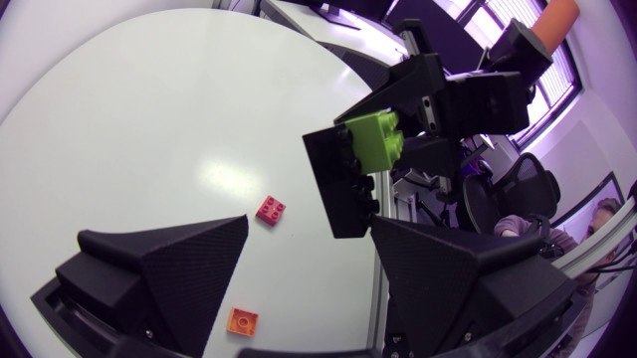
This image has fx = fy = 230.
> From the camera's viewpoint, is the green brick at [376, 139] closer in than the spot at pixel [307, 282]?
Yes
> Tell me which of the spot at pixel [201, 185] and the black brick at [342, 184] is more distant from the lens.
The spot at pixel [201, 185]
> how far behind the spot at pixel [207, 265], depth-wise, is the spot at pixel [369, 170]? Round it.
5 cm
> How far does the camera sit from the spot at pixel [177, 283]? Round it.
5 cm
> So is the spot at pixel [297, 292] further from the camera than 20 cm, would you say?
Yes
